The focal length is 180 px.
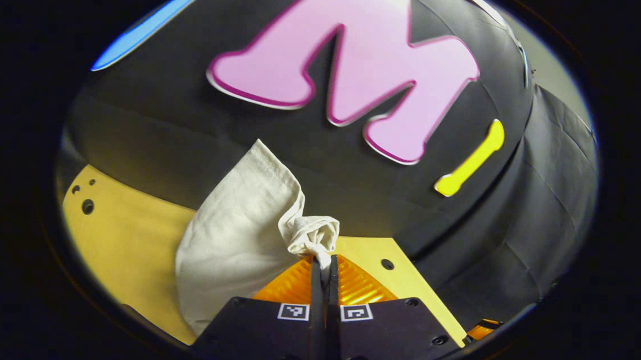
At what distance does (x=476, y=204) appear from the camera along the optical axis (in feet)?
1.992

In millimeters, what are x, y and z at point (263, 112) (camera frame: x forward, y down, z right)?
(193, -90, -68)

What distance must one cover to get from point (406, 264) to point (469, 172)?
41.9 centimetres

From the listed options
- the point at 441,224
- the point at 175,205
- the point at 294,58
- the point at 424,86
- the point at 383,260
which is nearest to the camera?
the point at 294,58

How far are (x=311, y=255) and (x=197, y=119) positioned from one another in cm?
21.4

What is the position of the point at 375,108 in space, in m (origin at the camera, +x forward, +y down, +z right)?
(0.214, -0.107, 0.072)

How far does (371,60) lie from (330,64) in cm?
5.3

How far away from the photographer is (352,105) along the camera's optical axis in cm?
20.5

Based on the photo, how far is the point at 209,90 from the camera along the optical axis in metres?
0.153

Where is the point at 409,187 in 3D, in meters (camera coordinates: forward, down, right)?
(0.368, 0.020, 0.197)

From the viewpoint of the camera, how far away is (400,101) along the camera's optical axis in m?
0.210

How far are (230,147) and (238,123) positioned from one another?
40 millimetres

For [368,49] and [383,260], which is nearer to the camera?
[368,49]

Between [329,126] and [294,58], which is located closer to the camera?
[294,58]

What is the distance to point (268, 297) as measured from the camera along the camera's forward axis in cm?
7.3

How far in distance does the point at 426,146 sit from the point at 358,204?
192mm

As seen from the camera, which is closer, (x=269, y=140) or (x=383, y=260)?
(x=269, y=140)

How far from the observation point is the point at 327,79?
0.573 ft

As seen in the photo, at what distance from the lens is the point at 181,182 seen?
24.5cm

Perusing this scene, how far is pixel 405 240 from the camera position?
2.185 feet

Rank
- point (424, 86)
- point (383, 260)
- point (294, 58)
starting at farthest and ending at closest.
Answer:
point (383, 260)
point (424, 86)
point (294, 58)

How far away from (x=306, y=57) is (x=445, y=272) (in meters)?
1.032

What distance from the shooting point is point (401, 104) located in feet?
0.700
